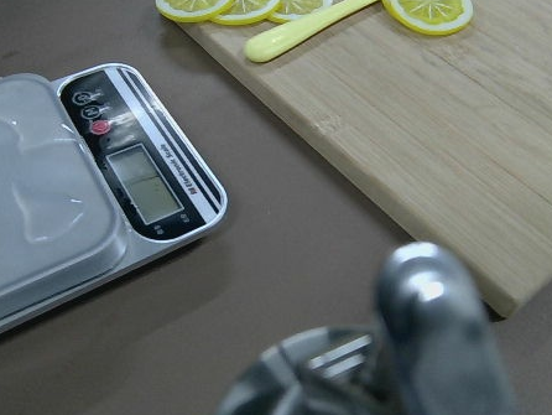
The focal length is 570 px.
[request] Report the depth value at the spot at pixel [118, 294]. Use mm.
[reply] 284 mm
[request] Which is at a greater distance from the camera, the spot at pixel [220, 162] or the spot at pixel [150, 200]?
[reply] the spot at pixel [220, 162]
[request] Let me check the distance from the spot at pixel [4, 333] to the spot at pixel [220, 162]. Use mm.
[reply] 147 mm
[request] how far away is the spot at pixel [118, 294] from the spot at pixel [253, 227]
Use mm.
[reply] 78 mm
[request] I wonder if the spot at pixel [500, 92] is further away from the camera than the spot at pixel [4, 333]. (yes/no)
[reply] yes
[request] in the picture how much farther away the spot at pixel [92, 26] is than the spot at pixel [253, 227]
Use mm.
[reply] 111 mm
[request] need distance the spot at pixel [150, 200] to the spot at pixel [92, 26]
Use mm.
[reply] 194 mm
